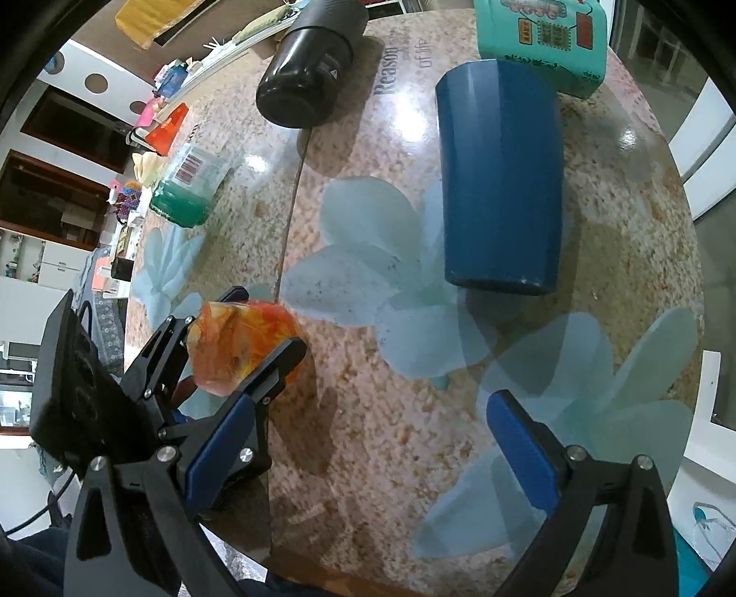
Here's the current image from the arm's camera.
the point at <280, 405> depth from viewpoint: 19.8 cm
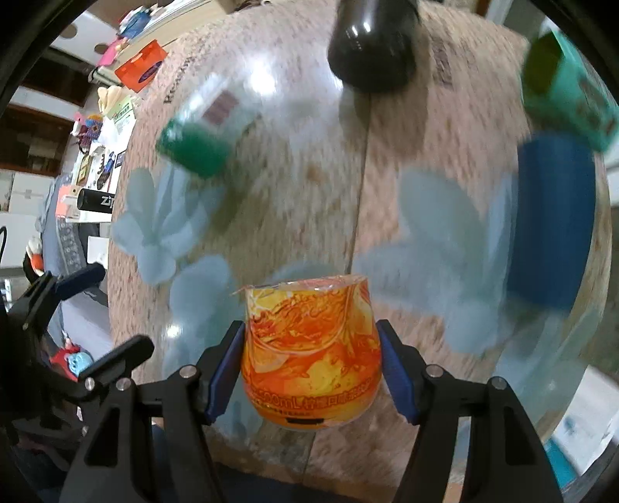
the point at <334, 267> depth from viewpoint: 17.3 cm
